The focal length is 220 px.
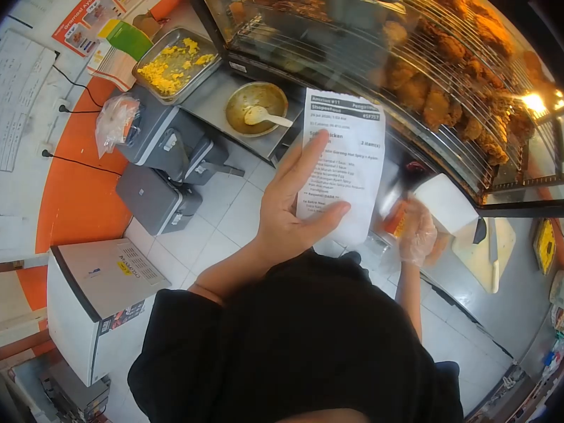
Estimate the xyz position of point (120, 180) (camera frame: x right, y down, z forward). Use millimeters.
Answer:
(-1117, -221, 1184)

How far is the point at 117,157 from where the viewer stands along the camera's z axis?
1087 mm

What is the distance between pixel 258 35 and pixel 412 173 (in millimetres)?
563

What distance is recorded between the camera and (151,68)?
25.09 inches

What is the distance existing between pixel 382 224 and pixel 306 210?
45.2 cm

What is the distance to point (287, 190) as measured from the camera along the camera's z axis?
7.58 inches

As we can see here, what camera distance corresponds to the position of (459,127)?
36.1cm

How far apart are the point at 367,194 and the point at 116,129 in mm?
854

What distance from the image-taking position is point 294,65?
1.638 feet

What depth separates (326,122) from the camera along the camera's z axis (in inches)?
7.06

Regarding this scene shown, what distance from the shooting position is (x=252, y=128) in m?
0.59

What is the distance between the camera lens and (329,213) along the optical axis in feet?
0.67

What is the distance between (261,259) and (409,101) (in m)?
0.47

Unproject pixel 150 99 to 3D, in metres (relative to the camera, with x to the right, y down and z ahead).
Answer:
(-0.558, -0.484, 0.710)

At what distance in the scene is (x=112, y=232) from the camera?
1337 millimetres

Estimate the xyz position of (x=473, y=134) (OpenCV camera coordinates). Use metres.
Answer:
(0.481, -0.192, 0.356)
